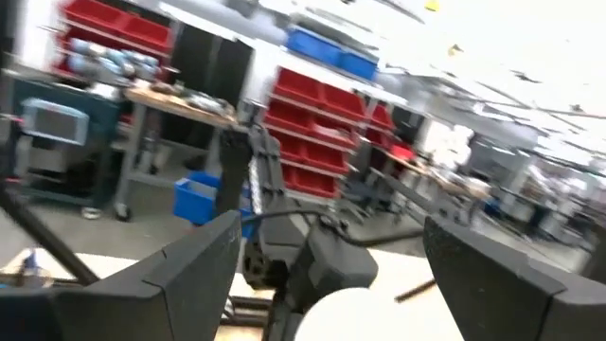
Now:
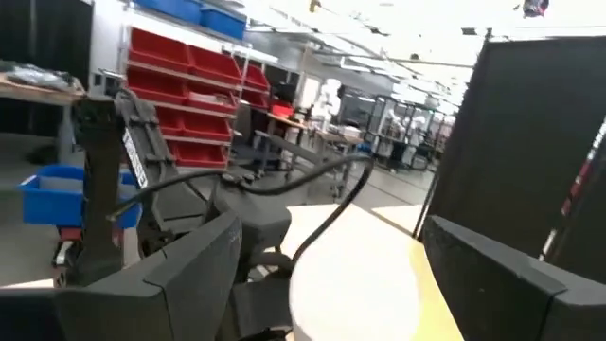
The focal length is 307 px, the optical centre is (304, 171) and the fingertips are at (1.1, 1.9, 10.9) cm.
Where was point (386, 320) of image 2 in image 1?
out of view
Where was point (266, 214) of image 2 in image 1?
[352, 264]
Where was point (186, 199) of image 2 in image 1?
[288, 229]
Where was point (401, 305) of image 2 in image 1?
out of view
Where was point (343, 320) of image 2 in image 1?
out of view
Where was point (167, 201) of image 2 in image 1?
[271, 228]
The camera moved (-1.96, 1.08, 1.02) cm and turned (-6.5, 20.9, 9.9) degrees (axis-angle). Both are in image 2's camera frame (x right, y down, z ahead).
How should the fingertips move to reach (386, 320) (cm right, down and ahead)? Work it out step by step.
Match in image 1: out of view, so can't triangulate
Depth by eye ~ 12.3 cm
Right of the camera = (x - centre x) * depth / focal length = (386 - 304) * 12.3 / 307 = 3.3 cm
Down from the camera = (y - centre y) * depth / focal length = (320 - 171) * 12.3 / 307 = 6.0 cm
Offset = (right, down, depth) - fingertips = (3.3, 6.0, 12.3) - (1.1, 1.9, 10.9) = (2.2, 4.1, 1.4) cm
Would the fingertips close on that exact spot? no
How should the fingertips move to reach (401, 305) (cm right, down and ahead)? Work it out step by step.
Match in image 1: out of view, so can't triangulate
Depth by eye ~ 12.5 cm
Right of the camera = (x - centre x) * depth / focal length = (401 - 304) * 12.5 / 307 = 3.9 cm
Down from the camera = (y - centre y) * depth / focal length = (305 - 171) * 12.5 / 307 = 5.5 cm
Offset = (right, down, depth) - fingertips = (3.9, 5.5, 12.5) - (1.1, 1.9, 10.9) = (2.8, 3.6, 1.6) cm
Would the fingertips close on that exact spot? no
